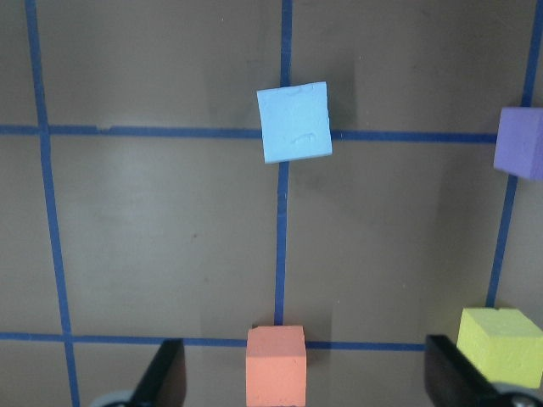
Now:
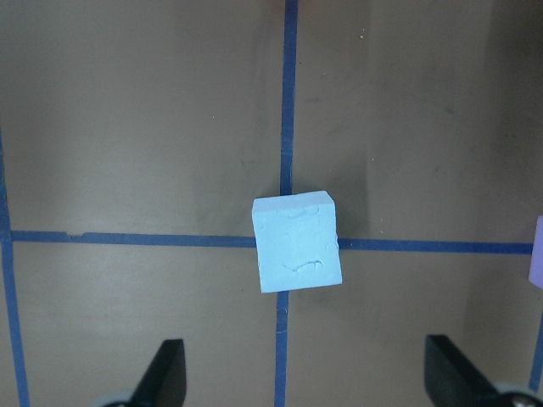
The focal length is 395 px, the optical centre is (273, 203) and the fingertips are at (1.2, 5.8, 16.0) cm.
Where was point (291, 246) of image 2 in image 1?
[290, 120]
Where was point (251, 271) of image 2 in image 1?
[256, 160]
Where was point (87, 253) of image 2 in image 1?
[114, 145]
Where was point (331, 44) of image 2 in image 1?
out of view
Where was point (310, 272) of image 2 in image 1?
[305, 144]
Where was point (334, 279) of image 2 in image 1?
[326, 149]
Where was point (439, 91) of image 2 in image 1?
out of view
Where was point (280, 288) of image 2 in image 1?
[281, 158]
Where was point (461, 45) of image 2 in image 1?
out of view
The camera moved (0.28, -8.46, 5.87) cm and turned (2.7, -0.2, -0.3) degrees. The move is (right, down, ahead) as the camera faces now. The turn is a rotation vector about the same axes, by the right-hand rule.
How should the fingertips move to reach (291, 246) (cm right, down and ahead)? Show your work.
Match in image 1: (290, 120)
Lens distortion: small
With the camera's turn undone = (290, 120) rotated by (-2.7, 0.2, 0.3) degrees = (292, 139)
Parallax in y = 139 − 246 = -107 px
Pixels from centre = 139 − 203 = -64 px
Depth = (focal length × move down − pixels from centre × move ahead) ÷ parallax = (395 × (-8.46) − (-64) × 5.87) ÷ (-107) = (-3341.7 − (-375.68)) ÷ (-107) = -2966.02 ÷ (-107) = 27.7 cm
Right of the camera = (x − centre x) × depth ÷ focal length = (291 − 273) × 27.7 ÷ 395 = 1.3 cm
Down from the camera = (y − centre y) × depth ÷ focal length = (246 − 203) × 27.7 ÷ 395 = 3.0 cm
Offset = (right, down, depth) − fingertips = (1.3, 3.0, 27.7) − (1.2, 5.8, 16.0) = (0.1, -2.8, 11.7) cm
Between the fingers? no
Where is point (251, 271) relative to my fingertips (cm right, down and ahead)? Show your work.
Match in image 1: (256, 160)
Lens distortion: small
With the camera's turn undone = (256, 160) rotated by (-2.7, 0.2, 0.3) degrees = (258, 179)
Parallax in y = 179 − 271 = -92 px
Pixels from centre = 179 − 203 = -24 px
Depth = (focal length × move down − pixels from centre × move ahead) ÷ parallax = (395 × (-8.46) − (-24) × 5.87) ÷ (-92) = (-3341.7 − (-140.88)) ÷ (-92) = -3200.82 ÷ (-92) = 34.8 cm
Right of the camera = (x − centre x) × depth ÷ focal length = (251 − 273) × 34.8 ÷ 395 = -1.9 cm
Down from the camera = (y − centre y) × depth ÷ focal length = (271 − 203) × 34.8 ÷ 395 = 6.0 cm
Offset = (right, down, depth) − fingertips = (-1.9, 6.0, 34.8) − (1.2, 5.8, 16.0) = (-3.1, 0.2, 18.8) cm
Between the fingers? no
